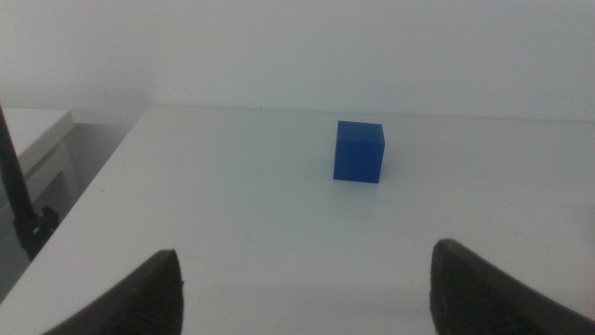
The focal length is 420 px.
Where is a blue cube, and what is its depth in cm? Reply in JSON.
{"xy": [360, 136], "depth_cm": 44.9}
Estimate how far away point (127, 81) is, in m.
0.62
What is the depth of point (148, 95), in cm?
63.5
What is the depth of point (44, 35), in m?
0.59
